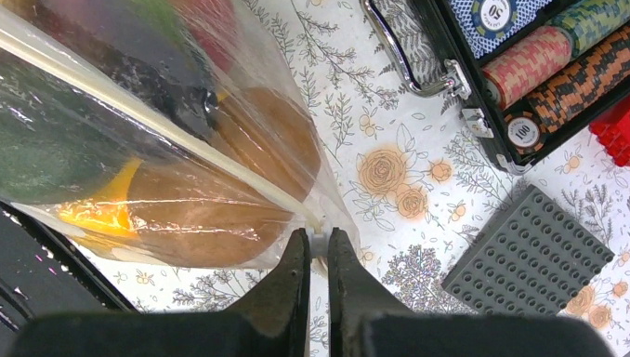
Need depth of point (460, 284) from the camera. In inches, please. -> 14.9 in or so.
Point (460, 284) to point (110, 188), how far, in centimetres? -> Around 33.3 cm.
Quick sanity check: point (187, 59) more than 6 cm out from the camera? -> yes
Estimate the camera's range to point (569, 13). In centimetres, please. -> The depth is 32.0 cm.
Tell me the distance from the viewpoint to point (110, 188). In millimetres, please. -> Roughly 138 mm.
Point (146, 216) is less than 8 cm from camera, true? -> no
